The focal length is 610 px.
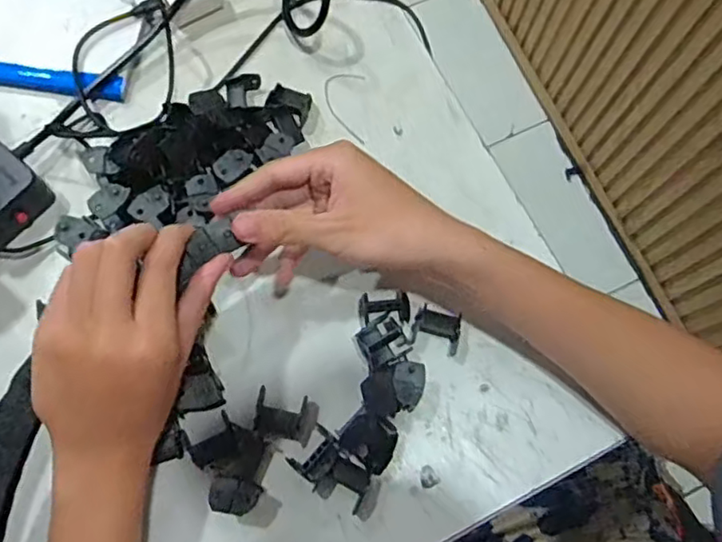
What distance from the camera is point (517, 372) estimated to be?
0.432m

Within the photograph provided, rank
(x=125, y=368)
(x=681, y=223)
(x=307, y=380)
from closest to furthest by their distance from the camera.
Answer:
(x=125, y=368)
(x=307, y=380)
(x=681, y=223)

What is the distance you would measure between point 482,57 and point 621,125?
457mm

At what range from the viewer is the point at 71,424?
1.012 feet

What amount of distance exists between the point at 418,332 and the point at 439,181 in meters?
0.125

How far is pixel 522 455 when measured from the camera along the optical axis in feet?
1.364

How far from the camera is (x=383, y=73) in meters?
0.505

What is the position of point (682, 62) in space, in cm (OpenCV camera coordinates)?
(55.9, -36.2, 106.2)

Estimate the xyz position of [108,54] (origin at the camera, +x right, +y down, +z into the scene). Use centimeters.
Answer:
(-20.3, -17.3, 49.0)

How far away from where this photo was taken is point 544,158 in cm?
145.6

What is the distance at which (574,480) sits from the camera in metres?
0.636

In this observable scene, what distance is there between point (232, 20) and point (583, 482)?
1.838ft

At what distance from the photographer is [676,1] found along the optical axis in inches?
40.03

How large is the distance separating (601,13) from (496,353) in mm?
1019

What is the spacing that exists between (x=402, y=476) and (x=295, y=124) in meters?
0.272

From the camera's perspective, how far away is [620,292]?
4.617 feet

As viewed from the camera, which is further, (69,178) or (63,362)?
(69,178)

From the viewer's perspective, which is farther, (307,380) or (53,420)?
(307,380)

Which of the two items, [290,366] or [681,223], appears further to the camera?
[681,223]

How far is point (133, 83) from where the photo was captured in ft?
1.592

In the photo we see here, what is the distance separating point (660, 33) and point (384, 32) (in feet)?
2.595

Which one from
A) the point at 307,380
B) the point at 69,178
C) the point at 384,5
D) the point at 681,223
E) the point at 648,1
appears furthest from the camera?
the point at 681,223

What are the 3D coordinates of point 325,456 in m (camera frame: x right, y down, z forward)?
(-0.023, 0.120, 0.394)
